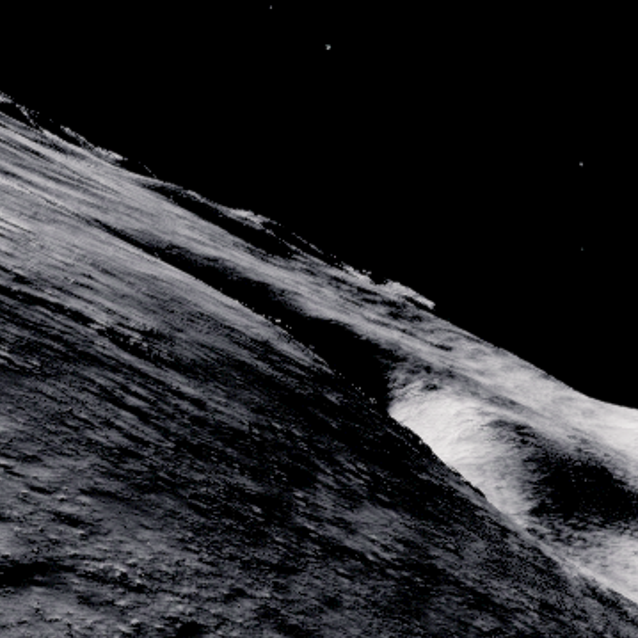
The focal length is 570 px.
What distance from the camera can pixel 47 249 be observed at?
2459 cm

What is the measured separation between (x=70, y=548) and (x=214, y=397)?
1020cm

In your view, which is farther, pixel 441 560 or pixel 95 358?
pixel 441 560

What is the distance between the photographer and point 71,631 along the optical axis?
764cm

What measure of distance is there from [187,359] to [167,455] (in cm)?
764

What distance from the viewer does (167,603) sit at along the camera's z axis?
9134 mm

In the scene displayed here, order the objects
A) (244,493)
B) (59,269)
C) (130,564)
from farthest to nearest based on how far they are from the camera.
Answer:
(59,269) > (244,493) > (130,564)

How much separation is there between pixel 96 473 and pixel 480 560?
50.0 ft

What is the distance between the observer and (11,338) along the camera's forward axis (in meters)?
14.8

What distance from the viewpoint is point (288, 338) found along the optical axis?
36.3 meters

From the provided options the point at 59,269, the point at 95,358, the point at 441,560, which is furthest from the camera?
the point at 59,269

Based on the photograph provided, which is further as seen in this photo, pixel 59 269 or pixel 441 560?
pixel 59 269

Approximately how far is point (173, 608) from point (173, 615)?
158mm

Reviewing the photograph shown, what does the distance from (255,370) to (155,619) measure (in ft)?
53.4

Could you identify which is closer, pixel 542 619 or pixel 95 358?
pixel 95 358

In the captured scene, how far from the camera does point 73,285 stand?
21875 mm

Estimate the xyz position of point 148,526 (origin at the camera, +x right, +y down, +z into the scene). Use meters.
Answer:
(-2.93, 3.75, 10.74)

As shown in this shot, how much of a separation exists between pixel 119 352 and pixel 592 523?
74711mm

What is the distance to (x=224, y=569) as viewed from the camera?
10.9m

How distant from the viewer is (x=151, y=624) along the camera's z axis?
8.52 m

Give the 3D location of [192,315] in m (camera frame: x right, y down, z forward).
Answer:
(-5.48, -0.07, 27.40)

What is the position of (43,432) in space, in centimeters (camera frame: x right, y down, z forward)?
(-503, 219, 1172)

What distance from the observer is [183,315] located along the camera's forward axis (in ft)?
86.8
